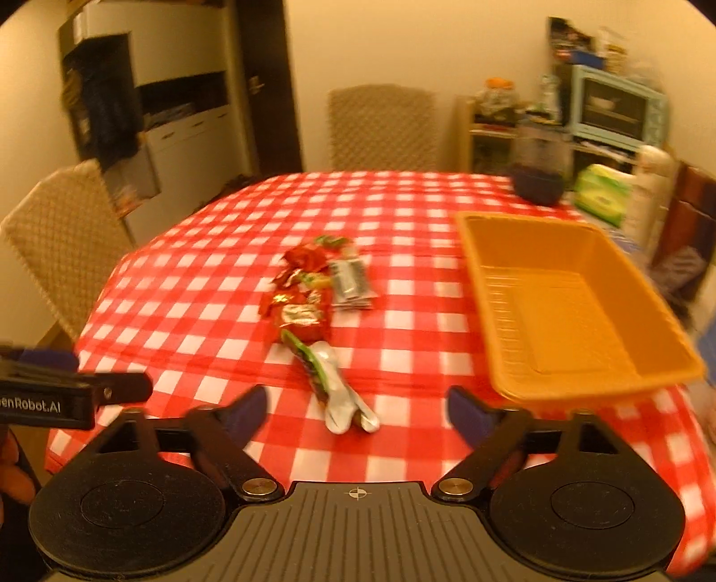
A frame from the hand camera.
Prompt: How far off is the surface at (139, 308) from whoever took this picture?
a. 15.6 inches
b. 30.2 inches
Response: a. 15.6 inches

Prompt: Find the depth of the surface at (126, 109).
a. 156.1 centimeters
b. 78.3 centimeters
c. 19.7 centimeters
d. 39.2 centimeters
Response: a. 156.1 centimeters

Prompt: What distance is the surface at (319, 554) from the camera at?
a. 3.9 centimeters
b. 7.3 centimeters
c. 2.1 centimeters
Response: a. 3.9 centimeters

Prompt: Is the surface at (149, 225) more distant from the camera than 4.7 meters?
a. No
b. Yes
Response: a. No

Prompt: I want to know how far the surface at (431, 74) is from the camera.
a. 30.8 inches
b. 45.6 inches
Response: b. 45.6 inches

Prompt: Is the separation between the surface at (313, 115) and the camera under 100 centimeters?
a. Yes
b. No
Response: b. No

